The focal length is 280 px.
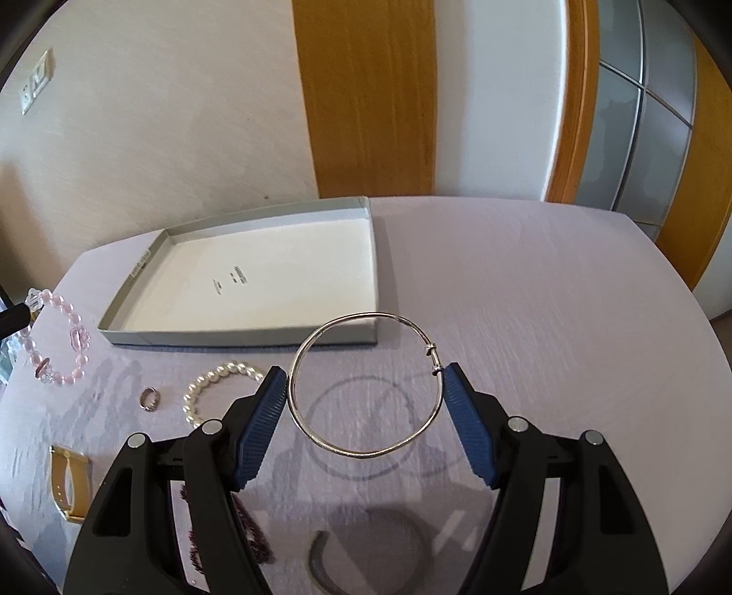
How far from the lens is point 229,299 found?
0.832 feet

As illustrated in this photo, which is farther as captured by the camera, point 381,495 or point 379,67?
point 379,67

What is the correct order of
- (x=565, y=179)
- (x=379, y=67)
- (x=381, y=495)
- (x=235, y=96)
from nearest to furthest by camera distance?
(x=381, y=495) → (x=379, y=67) → (x=235, y=96) → (x=565, y=179)

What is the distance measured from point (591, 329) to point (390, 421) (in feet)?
0.662

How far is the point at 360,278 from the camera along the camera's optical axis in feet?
0.851

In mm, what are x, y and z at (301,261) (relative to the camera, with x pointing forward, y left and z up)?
(284, 66, 38)

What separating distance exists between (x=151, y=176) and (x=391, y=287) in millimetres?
436

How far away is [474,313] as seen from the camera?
0.225 metres

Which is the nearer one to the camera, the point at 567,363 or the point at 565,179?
the point at 567,363

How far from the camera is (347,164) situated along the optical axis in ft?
1.135

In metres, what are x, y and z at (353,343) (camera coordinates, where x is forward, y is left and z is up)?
(0.212, 0.009, -0.034)

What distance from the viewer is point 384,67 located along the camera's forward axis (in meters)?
0.249

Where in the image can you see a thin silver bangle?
(366,385)

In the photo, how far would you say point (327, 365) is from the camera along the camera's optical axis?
201 millimetres

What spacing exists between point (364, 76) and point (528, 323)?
31.9cm

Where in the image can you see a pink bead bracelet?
(59, 339)

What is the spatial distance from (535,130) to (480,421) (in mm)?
419

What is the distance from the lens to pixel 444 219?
0.330 meters

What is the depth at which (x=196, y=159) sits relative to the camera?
0.333 m
